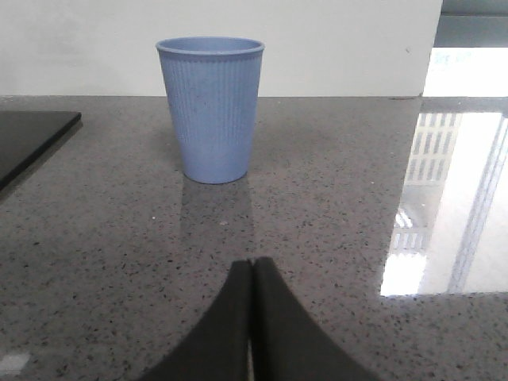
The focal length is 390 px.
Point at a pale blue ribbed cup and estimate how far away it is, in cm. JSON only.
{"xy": [210, 73], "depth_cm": 27.1}
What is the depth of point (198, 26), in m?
0.53
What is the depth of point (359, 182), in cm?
33.6
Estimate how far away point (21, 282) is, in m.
0.22
